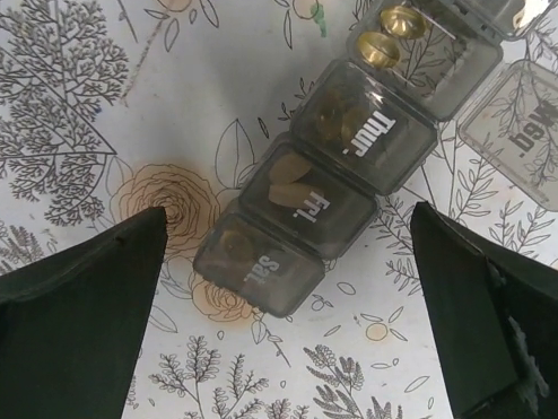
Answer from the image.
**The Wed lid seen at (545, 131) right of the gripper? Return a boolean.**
true

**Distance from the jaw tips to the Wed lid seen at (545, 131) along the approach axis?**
Still 0.026 metres.

